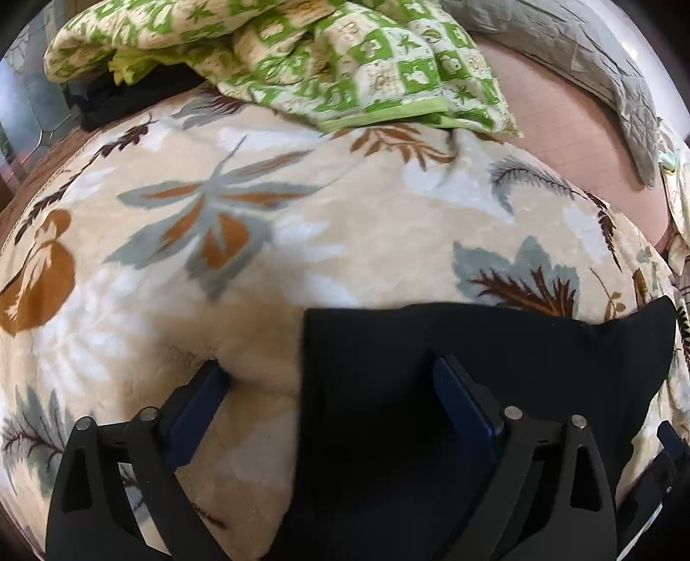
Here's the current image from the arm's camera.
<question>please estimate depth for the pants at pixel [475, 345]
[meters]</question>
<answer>0.119</answer>
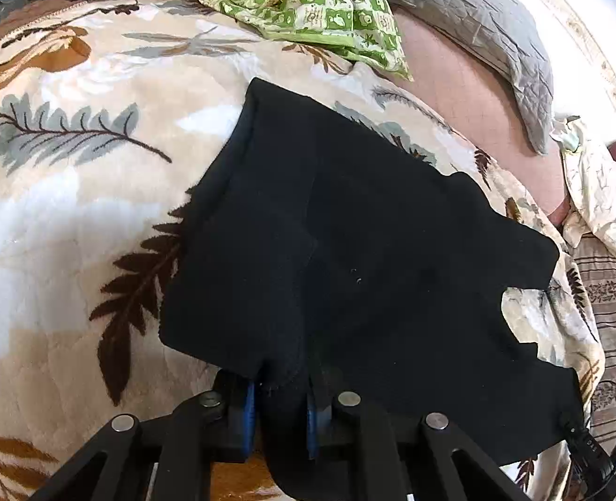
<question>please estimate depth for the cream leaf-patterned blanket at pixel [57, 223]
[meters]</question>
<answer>0.102</answer>
